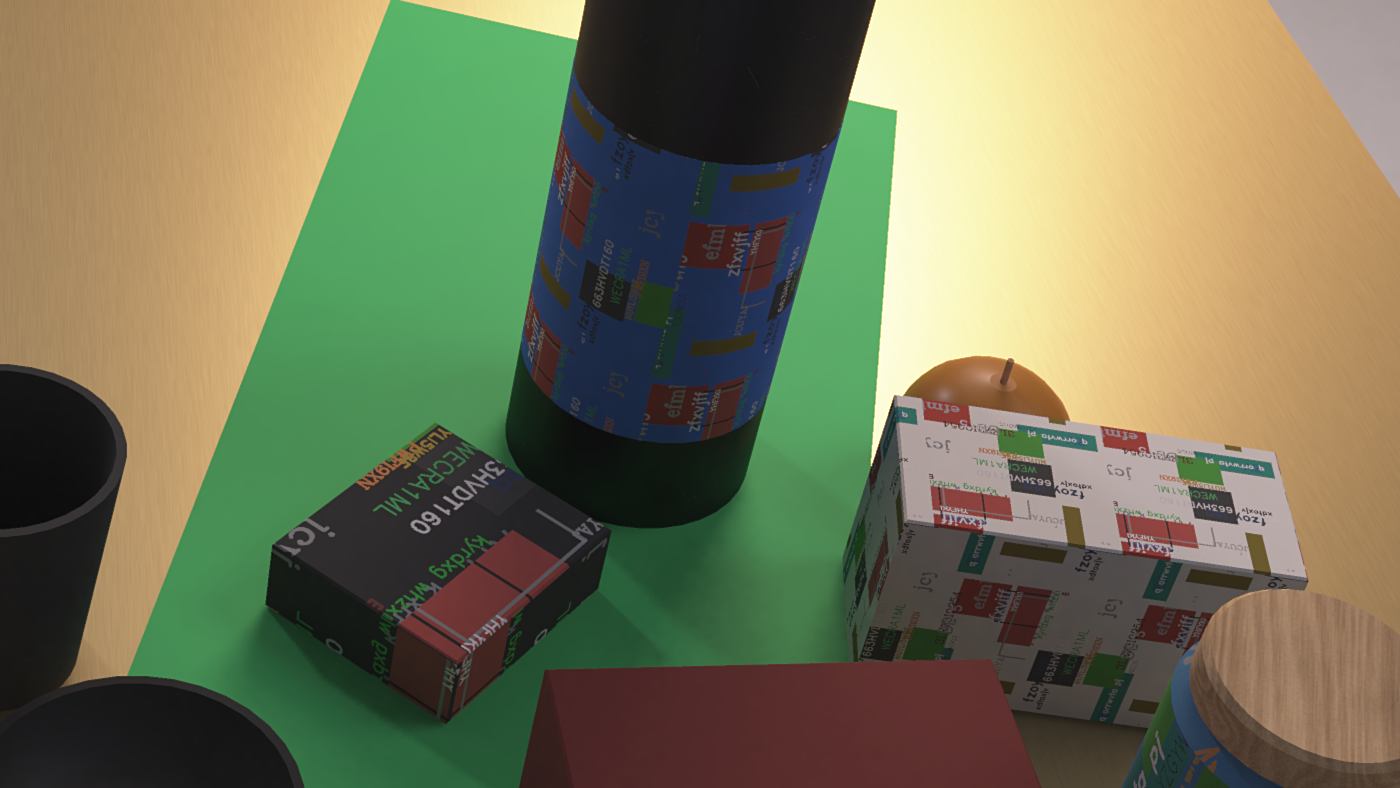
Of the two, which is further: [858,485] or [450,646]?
[858,485]

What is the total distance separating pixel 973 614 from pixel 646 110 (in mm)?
193

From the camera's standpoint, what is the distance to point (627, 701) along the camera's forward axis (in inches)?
27.55

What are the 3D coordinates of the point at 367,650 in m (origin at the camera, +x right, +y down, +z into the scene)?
(-0.104, 0.080, 0.786)

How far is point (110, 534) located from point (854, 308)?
314 millimetres

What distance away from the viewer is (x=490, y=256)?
0.97 metres

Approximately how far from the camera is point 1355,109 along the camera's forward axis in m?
2.58

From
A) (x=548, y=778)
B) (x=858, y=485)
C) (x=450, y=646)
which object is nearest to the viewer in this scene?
(x=548, y=778)

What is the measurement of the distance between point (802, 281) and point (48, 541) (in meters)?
0.38

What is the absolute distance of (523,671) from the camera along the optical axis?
2.643ft

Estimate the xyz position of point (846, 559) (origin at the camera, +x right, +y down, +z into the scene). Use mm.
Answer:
(50, 57, 866)

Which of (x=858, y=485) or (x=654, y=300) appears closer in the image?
(x=654, y=300)

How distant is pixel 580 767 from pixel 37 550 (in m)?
0.17

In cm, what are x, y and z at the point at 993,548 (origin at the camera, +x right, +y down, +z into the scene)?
(9.2, 4.8, 78.6)

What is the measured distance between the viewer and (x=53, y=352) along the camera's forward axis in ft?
2.88

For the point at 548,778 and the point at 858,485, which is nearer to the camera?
the point at 548,778

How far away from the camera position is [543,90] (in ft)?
3.48

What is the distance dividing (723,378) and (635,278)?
5.2cm

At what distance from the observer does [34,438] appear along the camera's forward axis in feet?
2.48

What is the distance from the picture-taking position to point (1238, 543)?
31.54 inches

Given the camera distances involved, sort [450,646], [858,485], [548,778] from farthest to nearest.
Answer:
1. [858,485]
2. [450,646]
3. [548,778]

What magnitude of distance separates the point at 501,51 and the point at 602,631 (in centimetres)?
34.1

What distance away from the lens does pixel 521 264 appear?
96.7 centimetres
